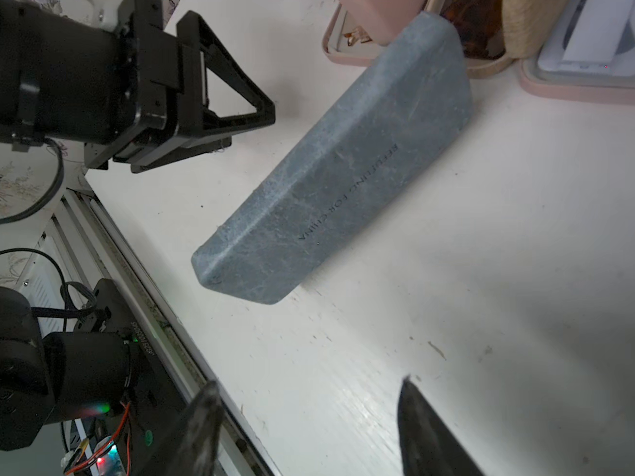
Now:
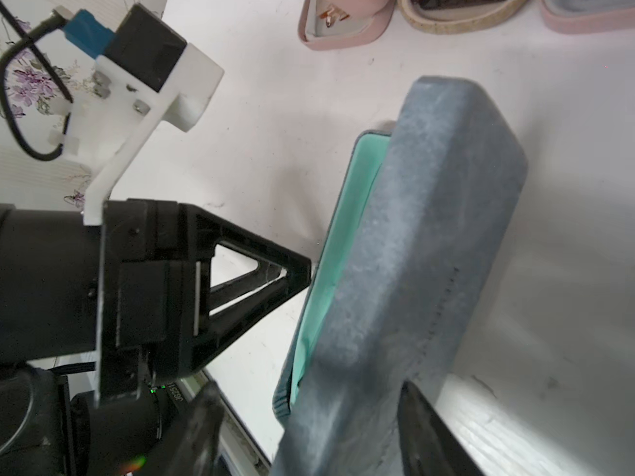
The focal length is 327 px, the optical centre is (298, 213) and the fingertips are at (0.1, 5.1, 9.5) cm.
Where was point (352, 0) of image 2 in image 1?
[378, 28]
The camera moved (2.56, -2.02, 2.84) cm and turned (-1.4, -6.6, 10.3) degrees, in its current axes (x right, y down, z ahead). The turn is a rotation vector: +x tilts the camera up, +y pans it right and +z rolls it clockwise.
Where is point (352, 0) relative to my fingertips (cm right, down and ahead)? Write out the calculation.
Match in image 1: (378, 28)
Lens distortion: small, but non-square pixels can throw off triangulation
Depth ≈ 17.6 cm
Right of the camera ≈ 2.9 cm
Down from the camera ≈ -10.7 cm
Offset = (right, down, depth) - fingertips = (2.9, -10.7, 17.6) - (0.1, 5.1, 9.5) = (2.8, -15.8, 8.1) cm
Between the fingers? no
